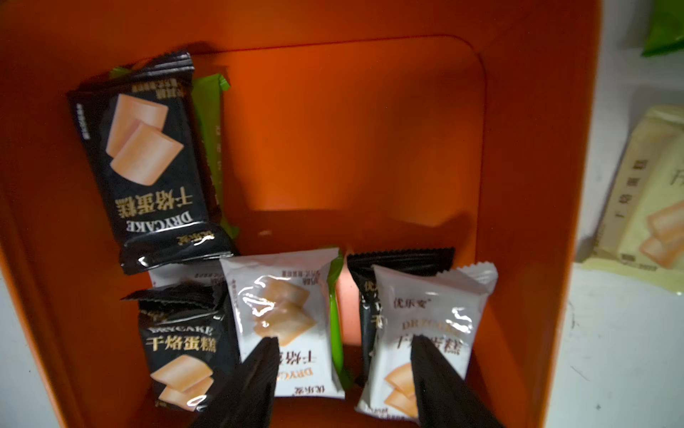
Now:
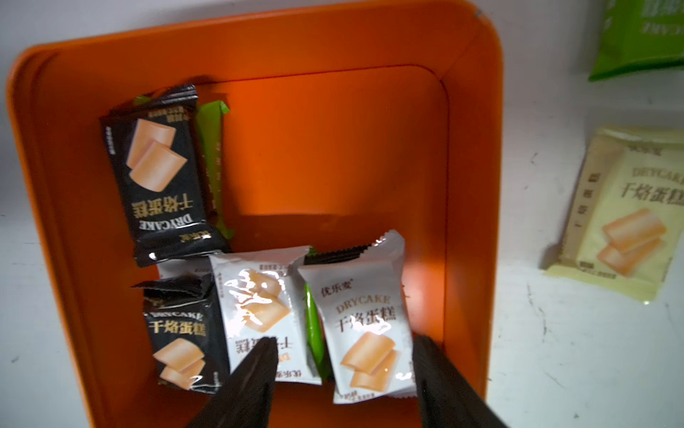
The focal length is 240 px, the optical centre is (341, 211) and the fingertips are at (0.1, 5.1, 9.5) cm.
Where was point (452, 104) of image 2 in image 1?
[493, 82]
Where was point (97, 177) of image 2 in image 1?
[68, 168]
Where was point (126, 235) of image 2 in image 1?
[109, 237]
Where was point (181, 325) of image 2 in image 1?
[186, 341]
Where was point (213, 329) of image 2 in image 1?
[225, 344]
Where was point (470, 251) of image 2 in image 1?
[525, 250]
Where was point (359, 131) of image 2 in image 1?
[385, 114]
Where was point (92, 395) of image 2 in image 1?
[74, 423]
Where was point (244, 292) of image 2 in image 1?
[262, 302]
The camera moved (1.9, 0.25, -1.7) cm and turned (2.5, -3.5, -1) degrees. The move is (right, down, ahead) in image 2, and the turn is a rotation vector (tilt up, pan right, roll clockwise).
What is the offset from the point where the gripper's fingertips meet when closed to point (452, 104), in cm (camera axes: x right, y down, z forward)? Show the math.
Same point in image 1: (493, 82)
Lens distortion: small
Corrected for the turn = (493, 82) rotated by (-2.5, 3.5, 1) degrees = (513, 93)
Parallax in x = 513 - 452 = 61 px
Pixels from centre = 513 - 341 = 172 px
Depth = (focal length * move right - pixels from centre * move ahead) / parallax = (240 * 1.9 - 172 * (-1.7)) / 61 = (456 - (-292.4)) / 61 = 748.4 / 61 = 12.3 cm
Right of the camera ≈ 5.7 cm
Down from the camera ≈ -5.1 cm
Offset = (right, down, depth) - fingertips = (5.7, -5.1, 12.3) - (0.1, 5.1, 9.5) = (5.6, -10.2, 2.8) cm
Would the fingertips close on that exact spot? no
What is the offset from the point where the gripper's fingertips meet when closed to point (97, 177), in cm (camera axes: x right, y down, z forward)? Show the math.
Same point in image 1: (68, 168)
Lens distortion: small
Corrected for the turn = (68, 168) rotated by (-2.5, 3.5, 1) degrees = (102, 177)
Parallax in x = 102 - 97 = 5 px, too small to triangulate
Estimated depth ≈ 11.6 cm
Right of the camera = (x - centre x) * depth / focal length = (97 - 341) * 11.6 / 240 = -11.8 cm
Down from the camera = (y - centre y) * depth / focal length = (177 - 211) * 11.6 / 240 = -1.6 cm
Offset = (right, down, depth) - fingertips = (-11.8, -1.6, 11.6) - (0.1, 5.1, 9.5) = (-11.9, -6.7, 2.1) cm
Would the fingertips close on that exact spot? no
